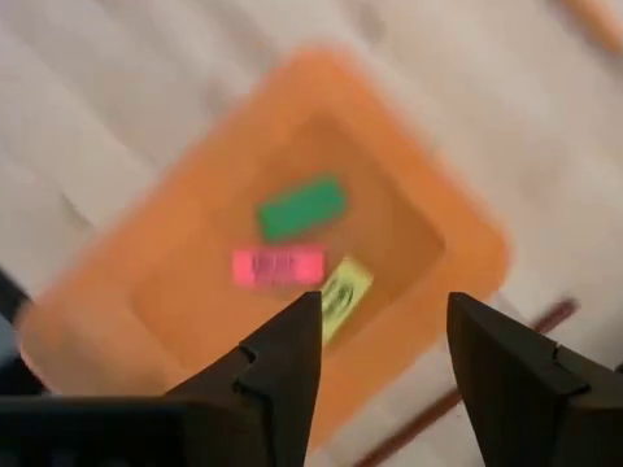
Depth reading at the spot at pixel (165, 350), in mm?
241 mm.
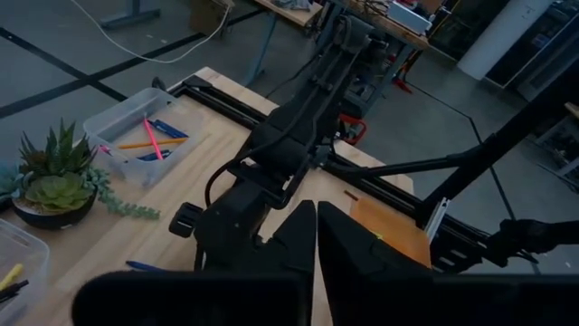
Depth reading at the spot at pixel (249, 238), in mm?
316 mm.
